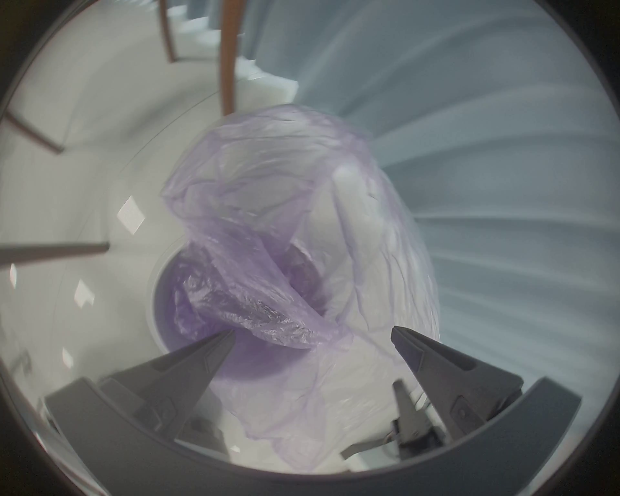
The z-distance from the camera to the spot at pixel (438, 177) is 304 mm.
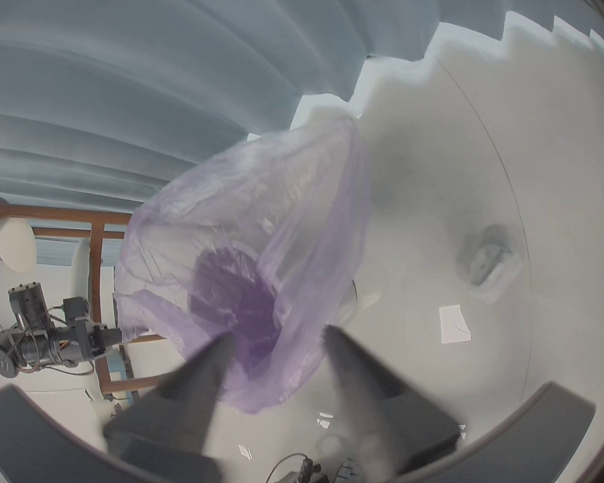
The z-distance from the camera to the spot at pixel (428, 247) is 300 mm.
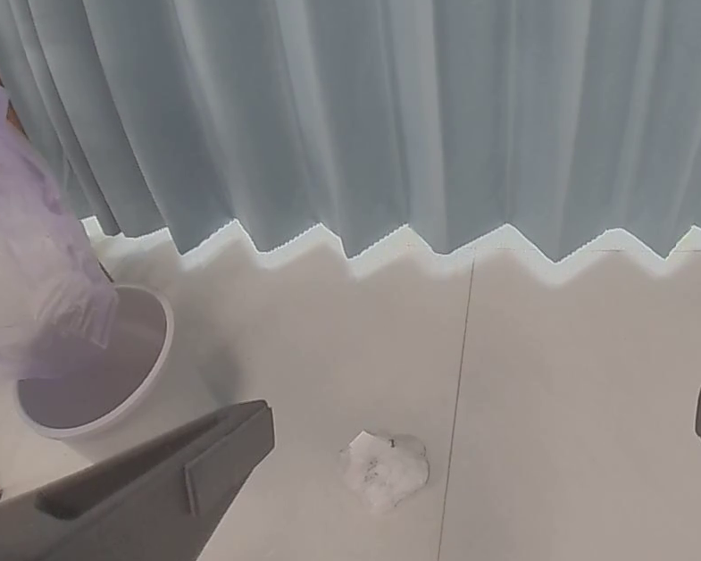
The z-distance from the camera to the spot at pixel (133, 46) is 748 mm.
